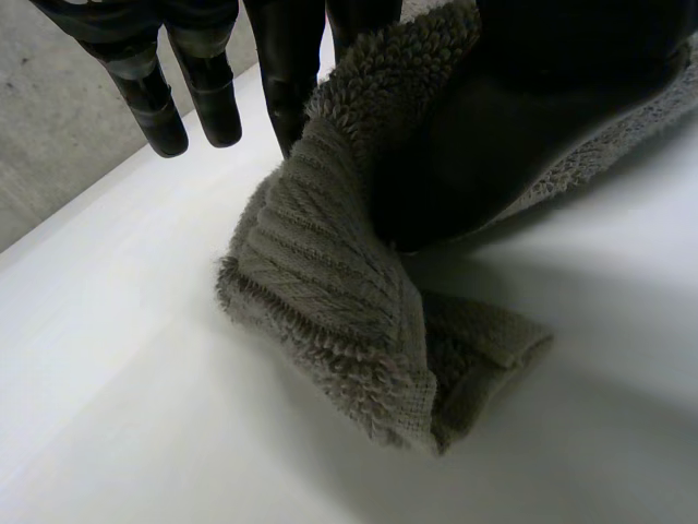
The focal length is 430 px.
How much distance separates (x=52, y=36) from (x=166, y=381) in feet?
1.90

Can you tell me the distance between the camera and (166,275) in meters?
0.36

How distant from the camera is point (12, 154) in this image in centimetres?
57.0

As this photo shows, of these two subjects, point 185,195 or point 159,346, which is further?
point 185,195

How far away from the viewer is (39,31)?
573 millimetres

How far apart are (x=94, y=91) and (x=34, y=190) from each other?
16.9 cm

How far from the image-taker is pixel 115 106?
64.5 centimetres

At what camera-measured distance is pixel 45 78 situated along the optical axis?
58.3 cm

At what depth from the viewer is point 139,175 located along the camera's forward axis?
0.58 meters

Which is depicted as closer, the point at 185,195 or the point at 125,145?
the point at 185,195

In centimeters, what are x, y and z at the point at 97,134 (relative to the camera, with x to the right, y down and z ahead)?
(-37.7, -19.5, 63.4)

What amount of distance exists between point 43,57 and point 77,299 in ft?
1.35

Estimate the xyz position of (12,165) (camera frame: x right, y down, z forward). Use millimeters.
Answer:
(-454, -135, 571)

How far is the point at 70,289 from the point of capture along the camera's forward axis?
397 mm

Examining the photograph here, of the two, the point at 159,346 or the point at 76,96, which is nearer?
the point at 159,346

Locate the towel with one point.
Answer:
(360, 318)

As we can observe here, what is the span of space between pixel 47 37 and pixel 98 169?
181 mm

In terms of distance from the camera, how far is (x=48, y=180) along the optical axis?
60.0cm
